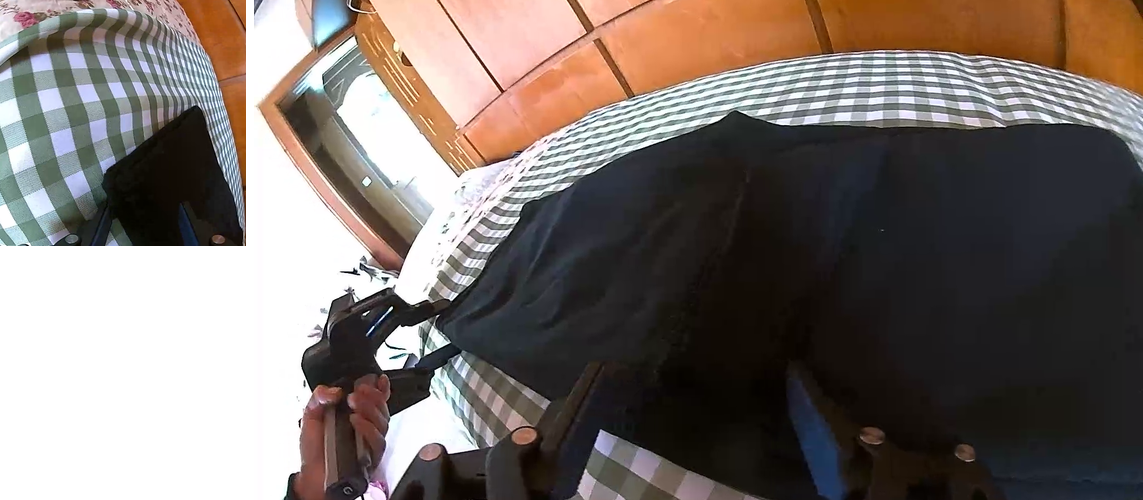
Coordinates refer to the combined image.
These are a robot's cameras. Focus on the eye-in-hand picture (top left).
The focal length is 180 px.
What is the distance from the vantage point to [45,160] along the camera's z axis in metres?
0.10

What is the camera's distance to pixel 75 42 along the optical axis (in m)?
0.14

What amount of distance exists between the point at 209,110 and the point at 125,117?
0.779 ft

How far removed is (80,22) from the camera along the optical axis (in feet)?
0.41

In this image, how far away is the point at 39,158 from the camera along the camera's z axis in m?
0.10

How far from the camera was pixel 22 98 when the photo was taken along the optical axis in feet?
0.33

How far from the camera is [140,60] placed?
0.633 feet

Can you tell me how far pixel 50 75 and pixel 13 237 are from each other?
0.361 ft

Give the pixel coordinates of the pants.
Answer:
(172, 187)

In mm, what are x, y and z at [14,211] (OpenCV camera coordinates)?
(-68, 48, 80)

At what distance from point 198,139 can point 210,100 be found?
0.490 ft

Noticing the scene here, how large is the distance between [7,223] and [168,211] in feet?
0.46

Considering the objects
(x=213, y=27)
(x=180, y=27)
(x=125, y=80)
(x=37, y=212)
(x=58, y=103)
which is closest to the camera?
(x=37, y=212)

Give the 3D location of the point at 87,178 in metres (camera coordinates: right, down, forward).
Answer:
(-0.026, 0.039, 0.118)

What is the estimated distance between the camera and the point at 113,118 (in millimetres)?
147

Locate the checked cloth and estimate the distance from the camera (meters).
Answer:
(50, 130), 0.109 meters

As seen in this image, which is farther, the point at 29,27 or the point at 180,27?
the point at 180,27

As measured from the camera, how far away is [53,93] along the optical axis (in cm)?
11.6

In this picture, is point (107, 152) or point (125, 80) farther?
point (125, 80)
